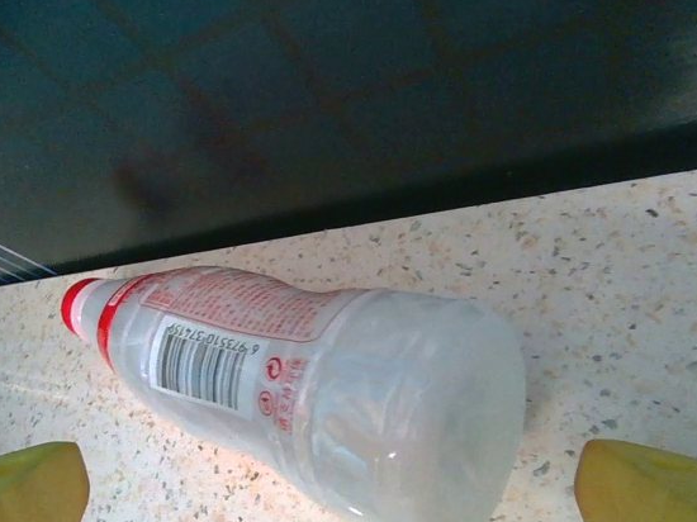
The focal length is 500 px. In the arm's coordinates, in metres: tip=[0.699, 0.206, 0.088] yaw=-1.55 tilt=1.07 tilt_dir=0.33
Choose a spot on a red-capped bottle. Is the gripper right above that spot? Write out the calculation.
Red-capped bottle: at (321, 380)
Going straight down, the gripper lands at: (338, 470)
Gap right in the picture ~ -0.001 m
Gap up in the picture ~ 0.017 m
Picture right, in the arm's axes = (cos(yaw), sin(yaw)) = (cos(-1.55), sin(-1.55)) = (0.021, -1.000)
Picture up, in the arm's axes = (-sin(yaw), cos(yaw)) = (1.000, 0.021)
Move = gap right * picture right + gap up * picture up = -0.001 * (0.021, -1.000) + 0.017 * (1.000, 0.021) = (0.017, 0.001) m
New position = tip + move = (0.699, 0.206) + (0.017, 0.001) = (0.716, 0.207) m
Length of the move = sqrt(0.017**2 + 0.001**2) = 0.017 m
Lined up (within 0.02 m)? 0.017 < 0.02, so yes
